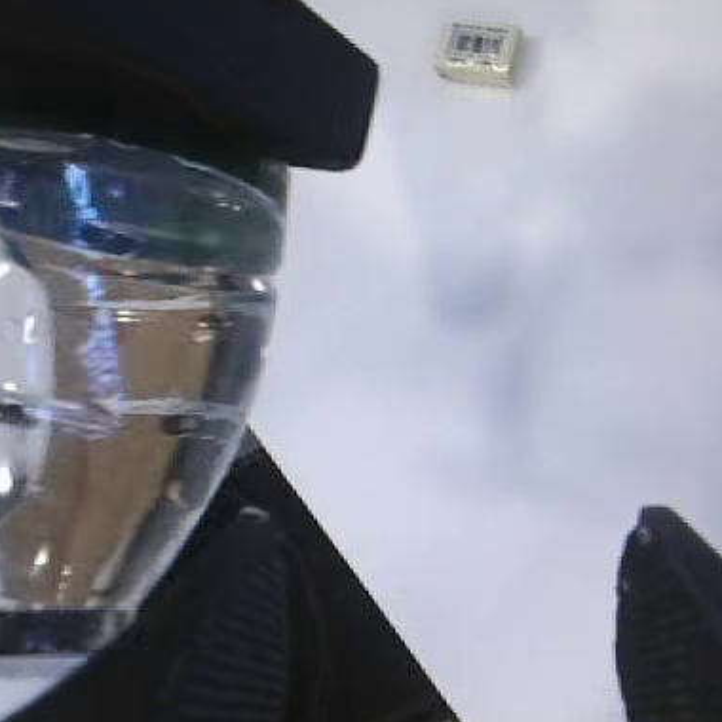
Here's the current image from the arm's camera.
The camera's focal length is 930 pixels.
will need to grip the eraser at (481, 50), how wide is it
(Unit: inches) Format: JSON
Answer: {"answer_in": 1.0}
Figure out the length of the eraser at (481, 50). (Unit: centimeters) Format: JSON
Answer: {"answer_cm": 3.5}
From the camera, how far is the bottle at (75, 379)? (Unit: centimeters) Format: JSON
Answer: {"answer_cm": 13.0}
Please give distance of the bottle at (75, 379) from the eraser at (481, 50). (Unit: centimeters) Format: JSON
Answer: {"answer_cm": 28.6}
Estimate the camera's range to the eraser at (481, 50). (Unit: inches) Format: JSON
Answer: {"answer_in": 15.0}
